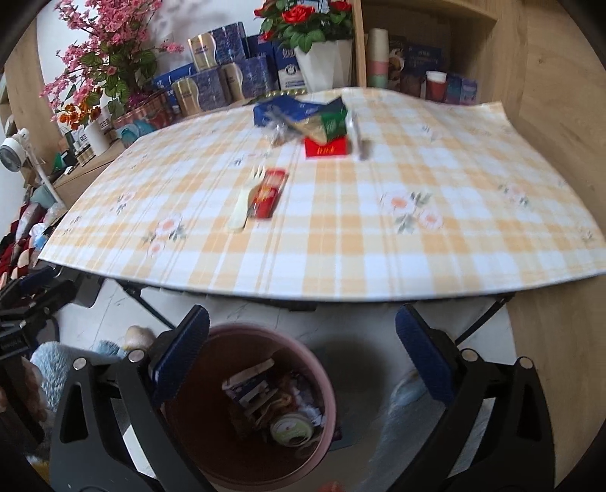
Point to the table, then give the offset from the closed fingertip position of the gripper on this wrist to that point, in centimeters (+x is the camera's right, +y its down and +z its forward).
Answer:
[214, 151], offset (-15.9, -19.9, 24.3)

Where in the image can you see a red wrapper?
[270,193]

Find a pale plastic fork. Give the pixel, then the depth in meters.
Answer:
(242, 206), 0.248 meters

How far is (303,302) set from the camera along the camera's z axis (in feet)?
0.575

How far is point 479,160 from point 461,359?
0.364m

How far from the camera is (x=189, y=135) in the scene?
472 mm

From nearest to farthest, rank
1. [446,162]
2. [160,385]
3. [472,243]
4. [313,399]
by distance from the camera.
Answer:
[160,385] → [472,243] → [446,162] → [313,399]

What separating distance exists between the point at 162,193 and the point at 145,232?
0.086m

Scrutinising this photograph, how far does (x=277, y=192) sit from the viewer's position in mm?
257

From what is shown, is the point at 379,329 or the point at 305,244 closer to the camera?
the point at 305,244

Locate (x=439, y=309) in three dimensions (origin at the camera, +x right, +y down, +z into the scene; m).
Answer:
(0.422, 0.207, 0.618)

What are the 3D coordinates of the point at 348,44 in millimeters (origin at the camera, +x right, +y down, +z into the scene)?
(122, -541, 456)

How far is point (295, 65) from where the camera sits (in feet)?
2.239

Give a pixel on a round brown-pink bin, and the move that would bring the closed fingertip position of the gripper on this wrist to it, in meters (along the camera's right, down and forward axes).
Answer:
(326,382), offset (0.027, 0.138, 0.124)

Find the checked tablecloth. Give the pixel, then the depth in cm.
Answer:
[341,235], 20.9 cm

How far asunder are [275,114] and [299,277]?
1.011 feet

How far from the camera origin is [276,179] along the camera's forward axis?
0.269m

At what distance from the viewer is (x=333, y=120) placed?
0.260m

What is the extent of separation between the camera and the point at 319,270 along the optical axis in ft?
0.617

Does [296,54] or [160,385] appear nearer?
[160,385]

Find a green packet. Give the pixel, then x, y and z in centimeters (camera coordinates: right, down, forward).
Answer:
(333,121), at (3.8, -15.0, 26.1)

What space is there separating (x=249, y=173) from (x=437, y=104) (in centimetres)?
56.8

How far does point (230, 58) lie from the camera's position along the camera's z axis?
0.617 m
